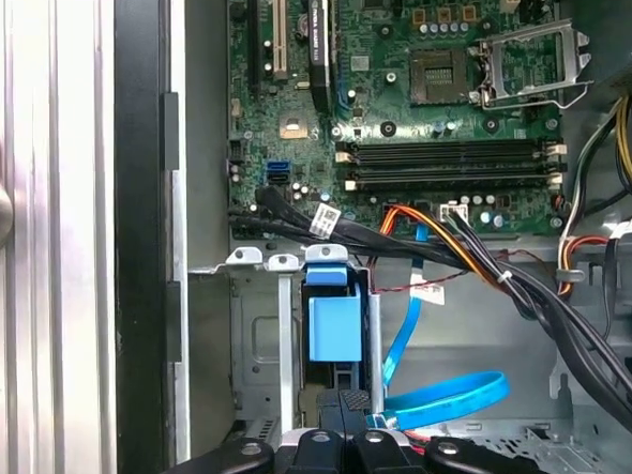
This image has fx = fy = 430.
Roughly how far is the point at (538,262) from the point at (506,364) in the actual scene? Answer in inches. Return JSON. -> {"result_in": 3.2}
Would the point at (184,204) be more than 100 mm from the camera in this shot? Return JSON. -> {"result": true}
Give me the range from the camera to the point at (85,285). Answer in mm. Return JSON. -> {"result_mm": 346}
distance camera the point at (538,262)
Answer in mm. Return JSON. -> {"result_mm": 311}
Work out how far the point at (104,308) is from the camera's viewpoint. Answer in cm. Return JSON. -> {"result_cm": 34.4}
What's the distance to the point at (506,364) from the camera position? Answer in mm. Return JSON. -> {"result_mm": 320}
